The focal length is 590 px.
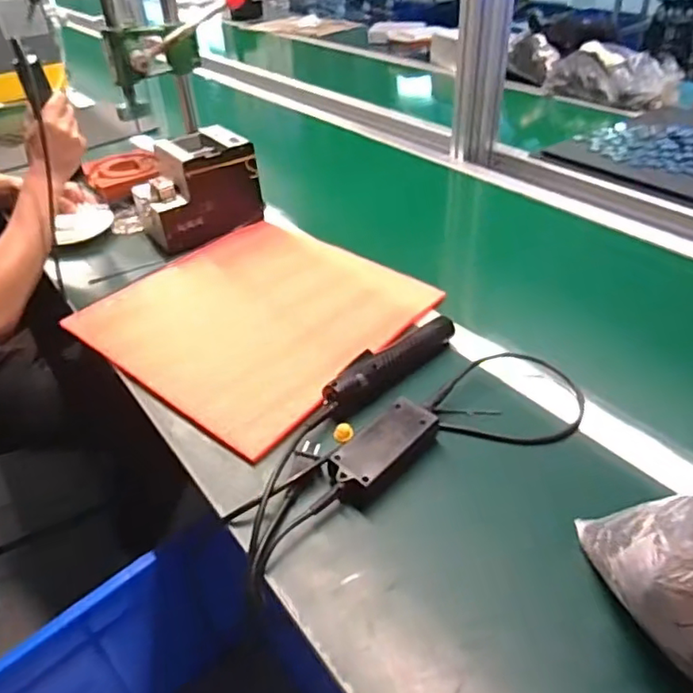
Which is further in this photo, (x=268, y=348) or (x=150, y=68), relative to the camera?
(x=150, y=68)

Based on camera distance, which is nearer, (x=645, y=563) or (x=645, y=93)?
(x=645, y=563)

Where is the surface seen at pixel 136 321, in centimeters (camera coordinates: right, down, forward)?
(-28.8, -3.4, 81.4)

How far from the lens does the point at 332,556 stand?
53.2 centimetres

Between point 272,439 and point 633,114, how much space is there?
4.312 ft

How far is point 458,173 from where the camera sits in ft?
4.21

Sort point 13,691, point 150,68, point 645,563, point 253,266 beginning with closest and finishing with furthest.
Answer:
point 645,563
point 13,691
point 253,266
point 150,68

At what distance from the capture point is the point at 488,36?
115.2cm

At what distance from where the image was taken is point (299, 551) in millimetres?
531

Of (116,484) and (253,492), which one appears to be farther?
(116,484)

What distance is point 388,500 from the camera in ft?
1.89

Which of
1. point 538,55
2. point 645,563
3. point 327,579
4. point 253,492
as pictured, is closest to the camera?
point 645,563

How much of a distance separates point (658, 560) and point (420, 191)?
1.14 m

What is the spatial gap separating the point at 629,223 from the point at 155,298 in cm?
81.3

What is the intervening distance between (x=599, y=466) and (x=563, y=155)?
0.90 meters

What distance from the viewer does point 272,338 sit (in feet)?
2.59

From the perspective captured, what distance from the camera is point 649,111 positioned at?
149.3 cm

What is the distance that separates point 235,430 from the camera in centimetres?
63.9

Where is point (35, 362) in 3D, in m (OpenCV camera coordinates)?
(-0.539, 0.028, 1.028)

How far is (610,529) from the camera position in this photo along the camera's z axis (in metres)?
0.48

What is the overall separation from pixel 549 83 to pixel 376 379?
138.4cm

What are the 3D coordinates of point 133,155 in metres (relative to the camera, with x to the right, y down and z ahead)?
(-0.425, -0.381, 1.185)

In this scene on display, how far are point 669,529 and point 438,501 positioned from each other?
0.710 feet
